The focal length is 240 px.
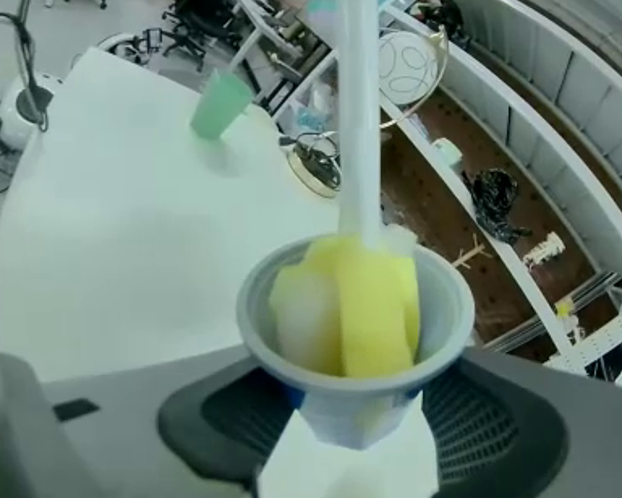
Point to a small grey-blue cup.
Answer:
(355, 334)

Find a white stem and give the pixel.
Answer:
[362,109]

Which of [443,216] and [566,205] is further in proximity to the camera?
[443,216]

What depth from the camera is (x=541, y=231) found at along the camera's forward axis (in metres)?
1.068

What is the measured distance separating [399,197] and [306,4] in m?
2.210

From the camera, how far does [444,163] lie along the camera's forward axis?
90.6cm

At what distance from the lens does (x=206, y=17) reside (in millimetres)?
1880

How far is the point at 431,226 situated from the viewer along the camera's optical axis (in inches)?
61.69

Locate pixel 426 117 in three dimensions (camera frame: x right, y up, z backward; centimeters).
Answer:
(84.9, 99.8, -154.9)

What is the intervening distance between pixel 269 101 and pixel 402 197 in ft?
5.816

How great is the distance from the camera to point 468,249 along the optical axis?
1.400m

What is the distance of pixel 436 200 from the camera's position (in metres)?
1.542

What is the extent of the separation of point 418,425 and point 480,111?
65.26 inches

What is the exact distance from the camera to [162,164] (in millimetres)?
288

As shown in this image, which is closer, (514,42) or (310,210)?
(310,210)

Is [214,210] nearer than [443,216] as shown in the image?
Yes

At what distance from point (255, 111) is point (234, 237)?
61.55 inches

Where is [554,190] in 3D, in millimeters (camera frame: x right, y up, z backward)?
(1315, 298, -901)

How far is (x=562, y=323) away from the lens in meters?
0.709
